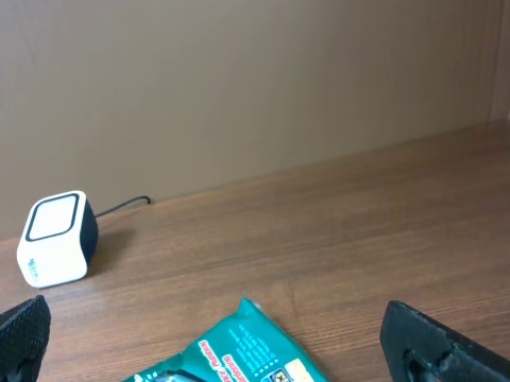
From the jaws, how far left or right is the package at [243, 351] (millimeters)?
right by 21mm
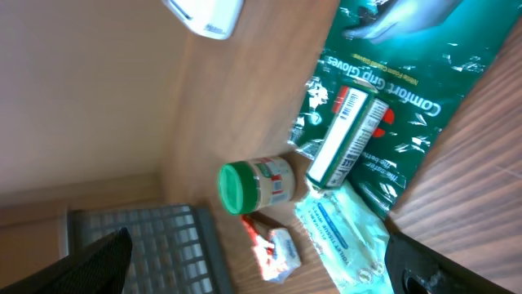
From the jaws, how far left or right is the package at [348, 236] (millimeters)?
right by 84mm
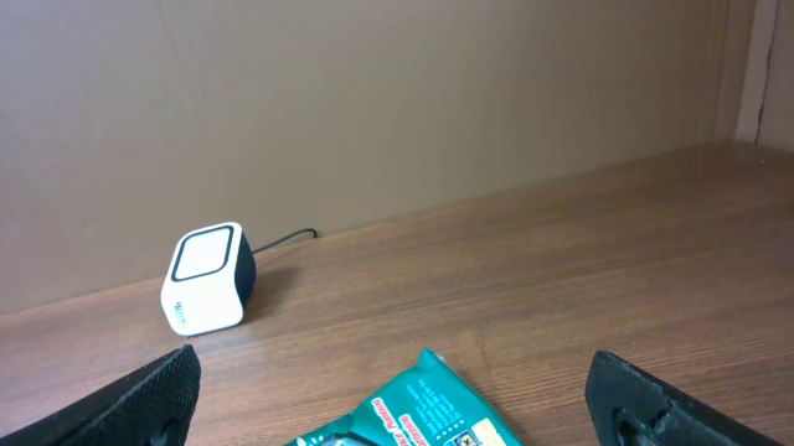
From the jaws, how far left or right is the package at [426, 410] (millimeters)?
right by 21mm
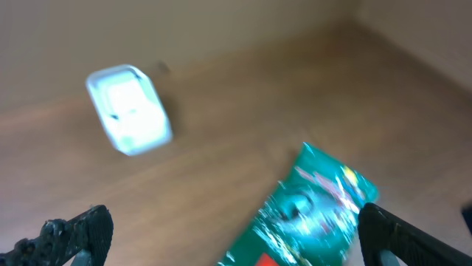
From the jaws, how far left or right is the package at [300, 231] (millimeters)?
right by 93mm
